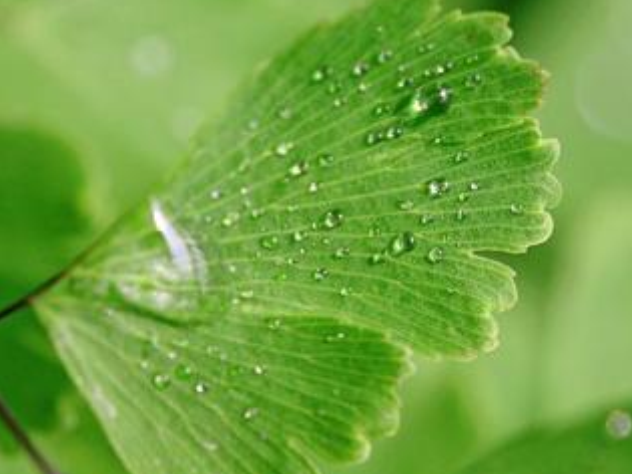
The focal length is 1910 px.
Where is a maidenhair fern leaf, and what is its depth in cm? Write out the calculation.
Position in the image: (313, 258)
Edge pixels: (129, 466), (506, 29)
Apparent size = √((506 - 129)² + (466 - 29)²) = 577 px
Physical size ≈ 2.0 cm
Distance = focal length × physical size / apparent size = 1910 × 2.0 / 577 = 6.6 cm
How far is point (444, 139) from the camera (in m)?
0.065
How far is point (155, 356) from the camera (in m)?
0.068
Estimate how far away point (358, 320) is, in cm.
6.7
